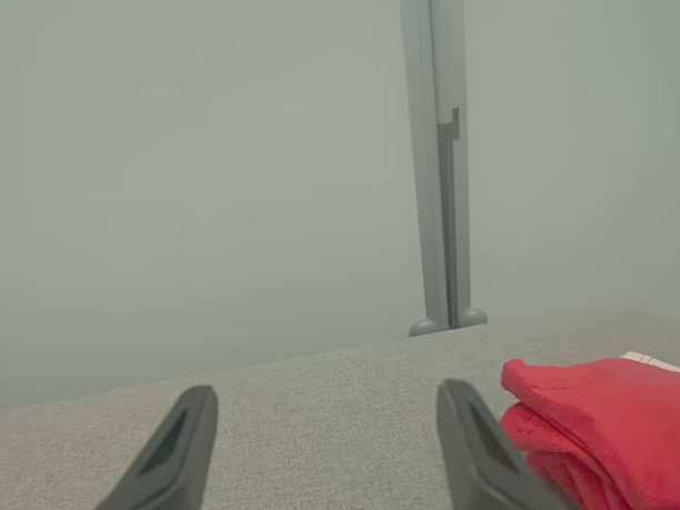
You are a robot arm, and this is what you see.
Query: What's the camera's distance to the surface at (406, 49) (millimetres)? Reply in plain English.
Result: Looks like 624 millimeters.
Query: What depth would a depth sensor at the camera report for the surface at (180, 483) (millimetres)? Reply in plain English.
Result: Depth: 80 millimeters.
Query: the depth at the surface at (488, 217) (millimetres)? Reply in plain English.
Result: 696 millimeters.
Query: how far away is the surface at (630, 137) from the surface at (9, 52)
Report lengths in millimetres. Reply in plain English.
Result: About 702 millimeters apart.
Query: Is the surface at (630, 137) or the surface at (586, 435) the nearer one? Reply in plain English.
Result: The surface at (586, 435) is closest.
